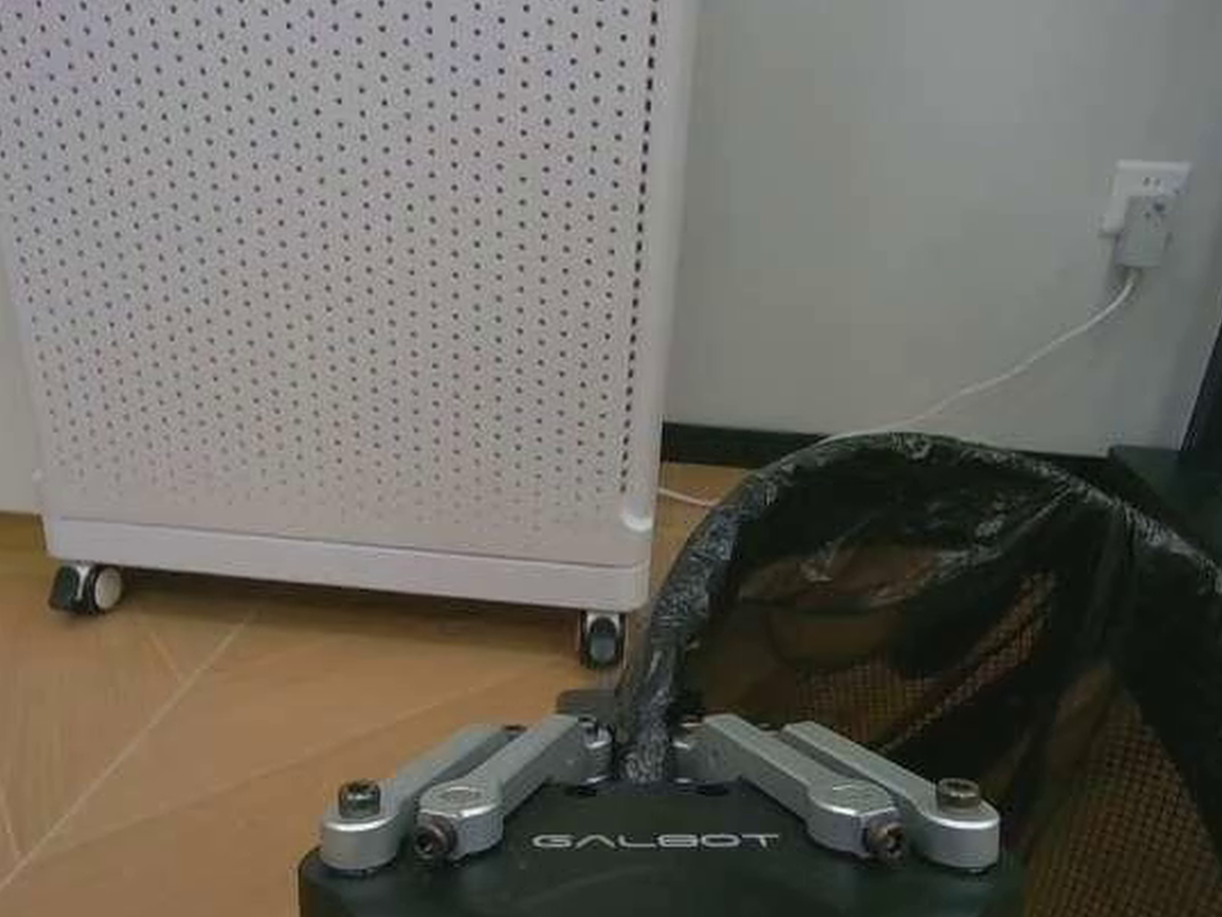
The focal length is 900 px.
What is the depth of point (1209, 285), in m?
1.12
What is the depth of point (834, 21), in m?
1.05
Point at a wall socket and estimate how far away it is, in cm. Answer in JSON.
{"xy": [1136, 178], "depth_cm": 107.5}
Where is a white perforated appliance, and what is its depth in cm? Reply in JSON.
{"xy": [337, 201], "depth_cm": 66.9}
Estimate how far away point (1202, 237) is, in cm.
109.7
